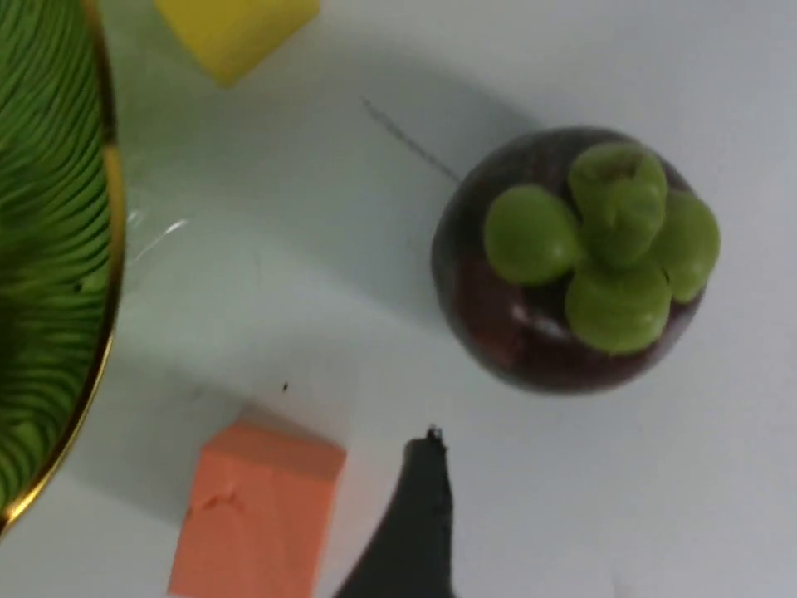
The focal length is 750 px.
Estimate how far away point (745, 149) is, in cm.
21.3
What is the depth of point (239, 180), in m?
0.227
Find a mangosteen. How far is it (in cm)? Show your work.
Pixel: (560, 267)
Edge pixels: (489, 367), (652, 150)
Size in the image = √((652 − 489)² + (367 − 150)²) = 271 px
Real size ≈ 6.1 cm
Depth = focal length × real size ÷ size in the image = 750 × 6.1 ÷ 271 = 16.9 cm
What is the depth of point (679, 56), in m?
0.214
